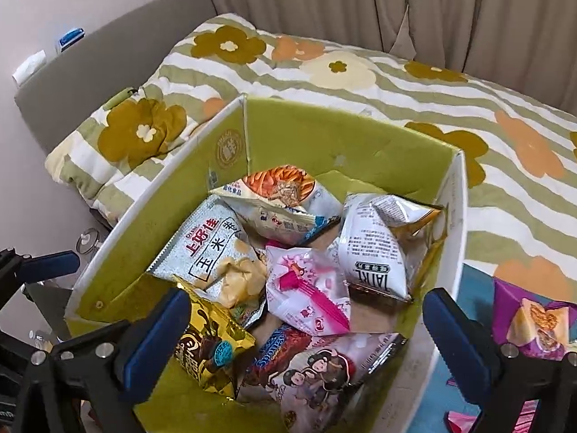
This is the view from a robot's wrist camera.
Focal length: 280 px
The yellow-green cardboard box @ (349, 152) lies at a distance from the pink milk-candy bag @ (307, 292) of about 7.1 in.
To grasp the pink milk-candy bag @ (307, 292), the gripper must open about 2.6 in.
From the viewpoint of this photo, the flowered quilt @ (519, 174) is 23.9 in away.
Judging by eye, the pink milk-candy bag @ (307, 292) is 8.3 in from the camera.
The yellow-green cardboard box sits 12.6 in from the camera.
